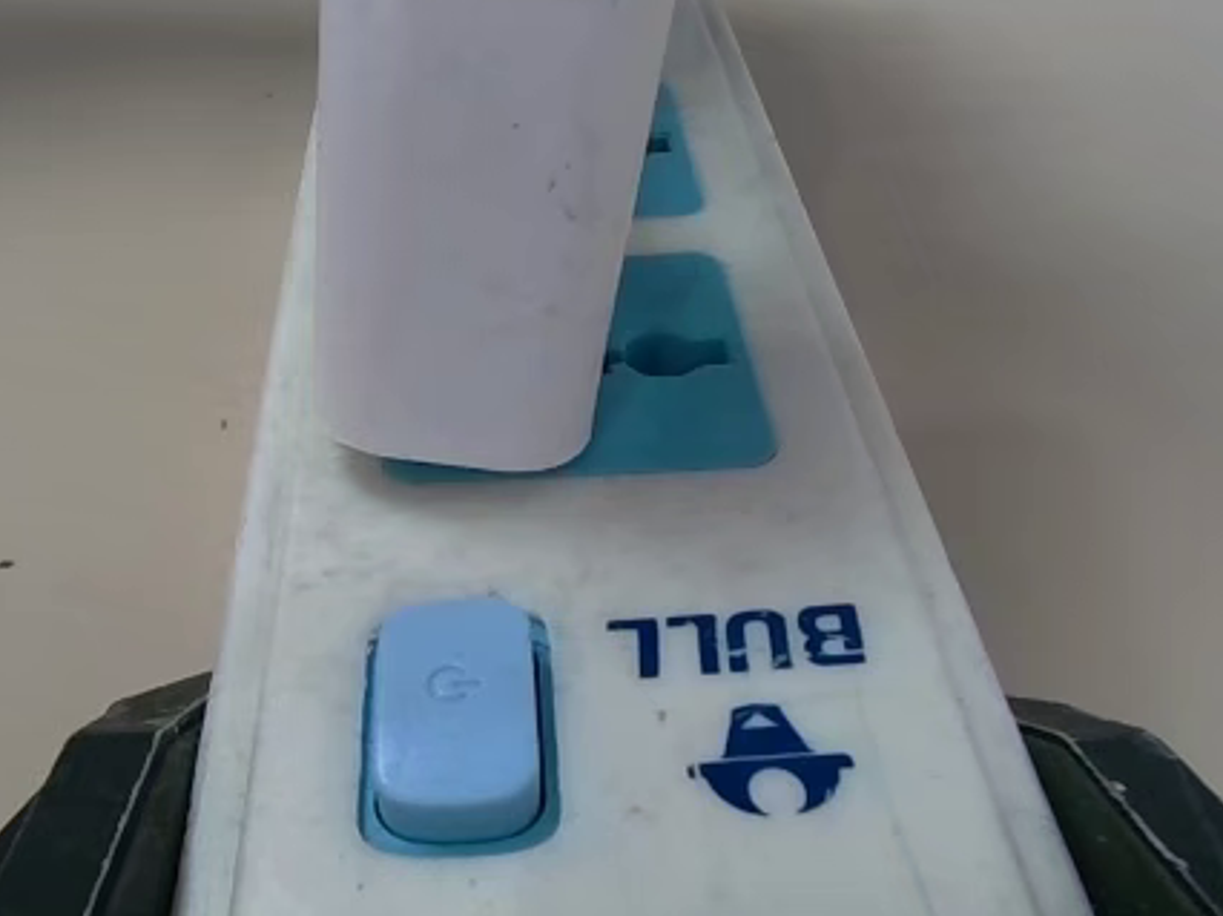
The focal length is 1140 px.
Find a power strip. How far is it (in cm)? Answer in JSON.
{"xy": [782, 891], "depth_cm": 6.6}
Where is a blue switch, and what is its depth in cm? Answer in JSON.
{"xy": [457, 707], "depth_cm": 7.3}
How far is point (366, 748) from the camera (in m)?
0.073
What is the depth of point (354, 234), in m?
0.078
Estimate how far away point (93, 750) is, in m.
0.075
